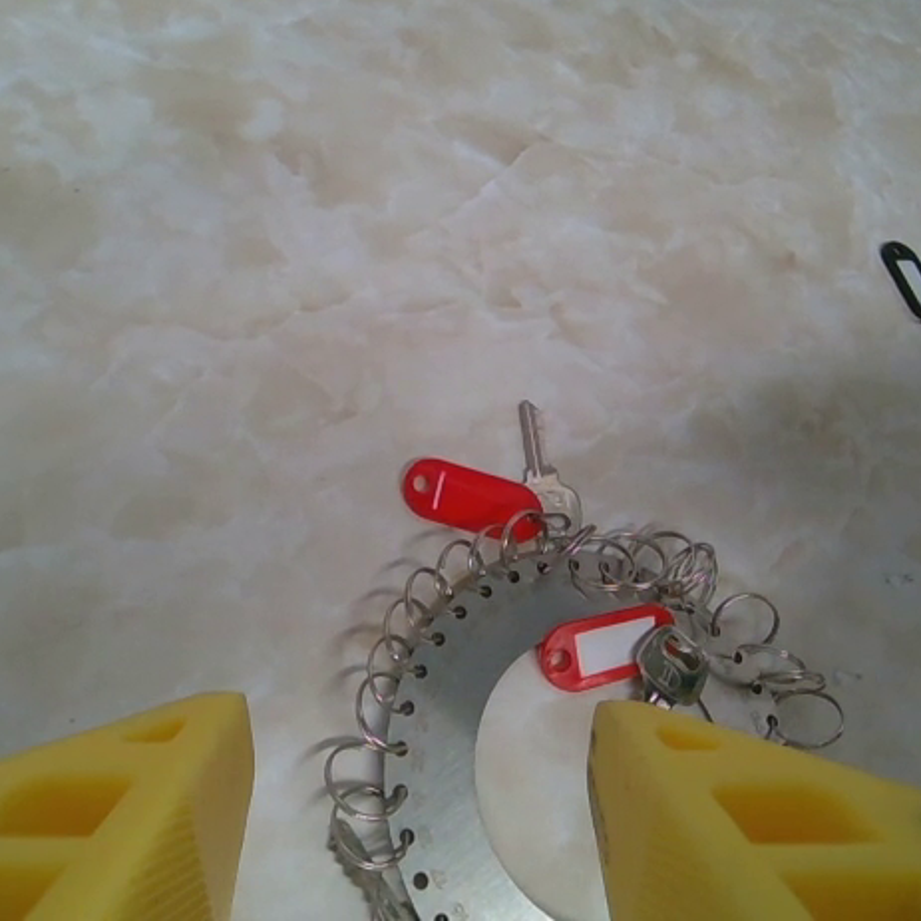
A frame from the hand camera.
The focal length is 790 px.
Numbering them 1 and 2 from the right in this photo, which gets number 1, the small black clip at (896, 253) or the red tag at (585, 653)? Return JSON. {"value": "the small black clip"}
Compared with the spot now at the image centre, does the small black clip at (896, 253) slip out of the picture earlier or later when the camera turns left? Return JSON. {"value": "earlier"}
With pixel rows counted downward from the top edge, which has the larger row number, the small black clip at (896, 253) or the red tag at (585, 653)? Return JSON. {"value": "the red tag"}
Which of the red tag at (585, 653) or the small black clip at (896, 253) could the wrist camera touch with a longer straight move? Return JSON. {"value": "the small black clip"}
